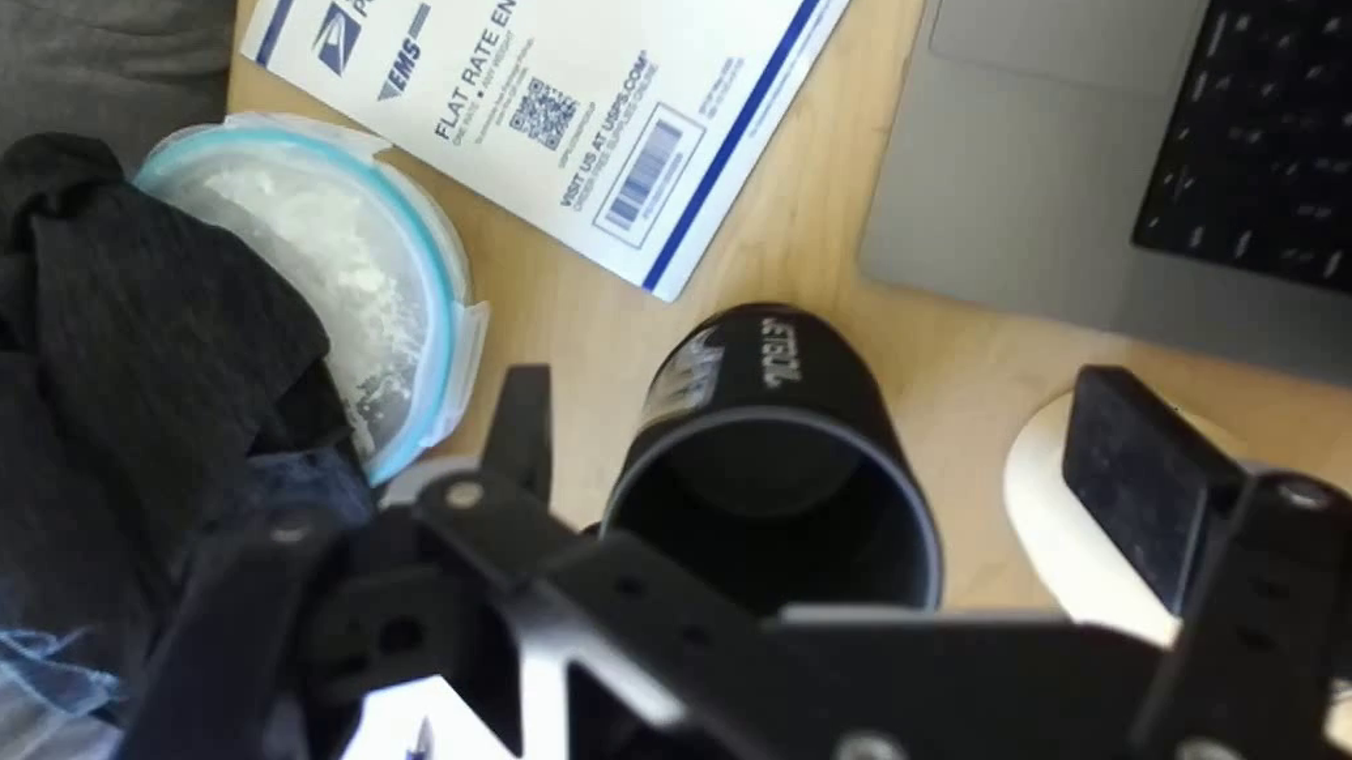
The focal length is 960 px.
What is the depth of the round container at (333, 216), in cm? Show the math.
True span ≈ 15.1 cm
Edge pixels: (228, 121), (460, 414)
Apparent span = √((460 − 228)² + (414 − 121)²) = 374 px
Distance = focal length × true span / apparent span = 960 × 15.1 / 374 = 38.8 cm
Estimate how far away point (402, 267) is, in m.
0.389
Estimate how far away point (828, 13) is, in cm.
41.7
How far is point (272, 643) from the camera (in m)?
0.089
